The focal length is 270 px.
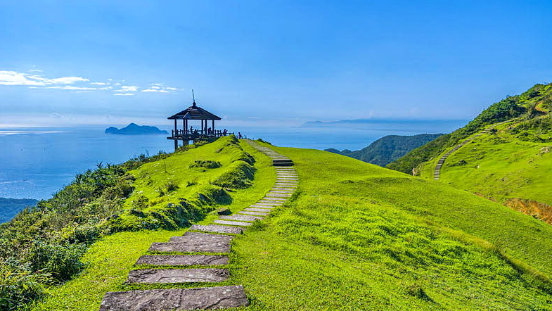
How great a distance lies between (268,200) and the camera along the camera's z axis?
1074cm

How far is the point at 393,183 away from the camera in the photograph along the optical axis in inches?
574

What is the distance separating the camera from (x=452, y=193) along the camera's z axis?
14055mm

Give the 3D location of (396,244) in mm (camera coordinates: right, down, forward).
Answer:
(3218, 2373, 7228)

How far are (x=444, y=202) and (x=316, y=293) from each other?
1080 cm

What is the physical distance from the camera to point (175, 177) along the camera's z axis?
15775 mm

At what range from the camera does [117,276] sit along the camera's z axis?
4.34 m

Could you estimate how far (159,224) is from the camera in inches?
284

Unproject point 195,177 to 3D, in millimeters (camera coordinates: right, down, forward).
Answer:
(-4403, 1225, 14914)

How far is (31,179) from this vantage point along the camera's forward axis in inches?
3018

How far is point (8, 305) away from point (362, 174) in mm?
15594

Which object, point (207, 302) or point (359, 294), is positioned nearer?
point (207, 302)

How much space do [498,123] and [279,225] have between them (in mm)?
51958

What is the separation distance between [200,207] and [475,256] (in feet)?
26.8

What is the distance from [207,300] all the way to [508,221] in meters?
12.7

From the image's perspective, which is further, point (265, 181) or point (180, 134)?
point (180, 134)

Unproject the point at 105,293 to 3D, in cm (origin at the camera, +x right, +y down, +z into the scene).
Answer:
(-244, 196, 388)

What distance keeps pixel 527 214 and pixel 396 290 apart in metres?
14.6

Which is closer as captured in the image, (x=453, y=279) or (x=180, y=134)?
(x=453, y=279)

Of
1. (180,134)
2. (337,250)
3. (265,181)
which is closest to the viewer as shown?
(337,250)

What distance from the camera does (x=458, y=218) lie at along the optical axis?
35.3 feet

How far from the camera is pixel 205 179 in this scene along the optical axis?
45.3 feet

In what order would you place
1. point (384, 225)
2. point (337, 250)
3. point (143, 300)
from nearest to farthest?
1. point (143, 300)
2. point (337, 250)
3. point (384, 225)
